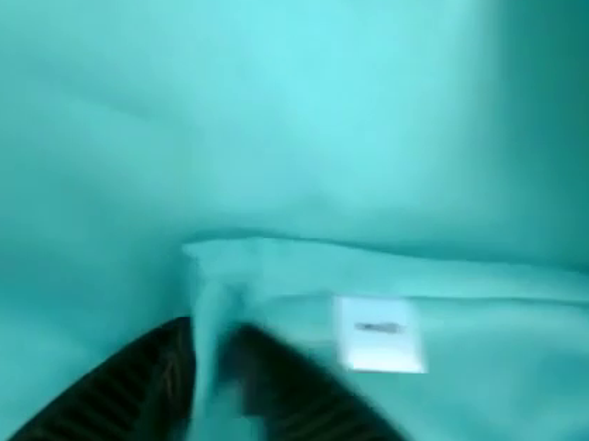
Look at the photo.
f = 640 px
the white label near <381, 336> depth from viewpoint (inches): 6
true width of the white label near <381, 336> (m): 0.02
